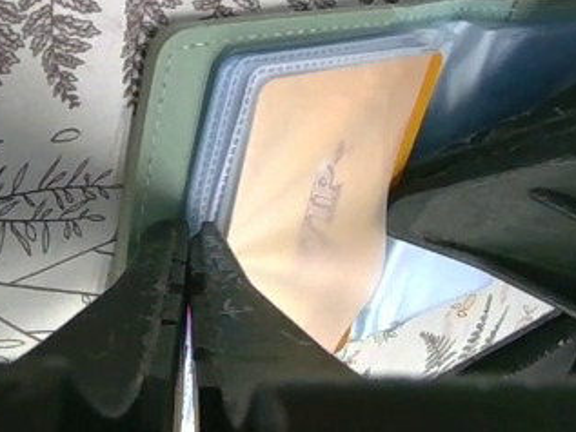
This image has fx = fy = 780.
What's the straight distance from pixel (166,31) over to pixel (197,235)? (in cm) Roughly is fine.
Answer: 4 cm
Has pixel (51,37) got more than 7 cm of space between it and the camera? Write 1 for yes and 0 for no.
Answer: 1
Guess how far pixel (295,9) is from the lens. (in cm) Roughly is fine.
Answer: 14 cm
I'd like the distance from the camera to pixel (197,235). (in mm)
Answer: 137 mm
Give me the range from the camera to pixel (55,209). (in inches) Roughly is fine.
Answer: 5 in
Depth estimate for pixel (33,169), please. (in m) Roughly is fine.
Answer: 0.12 m
